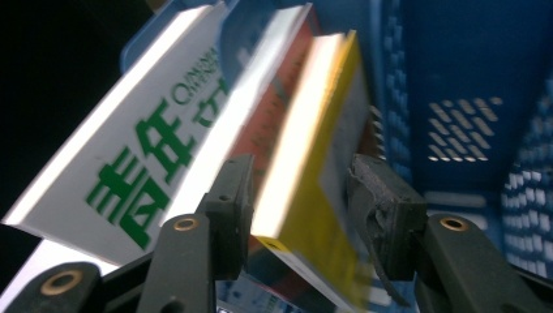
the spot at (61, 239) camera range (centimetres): 15
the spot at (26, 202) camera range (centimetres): 14
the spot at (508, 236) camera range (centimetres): 25
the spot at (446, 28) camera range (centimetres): 18
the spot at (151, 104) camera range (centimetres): 19
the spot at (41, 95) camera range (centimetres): 70
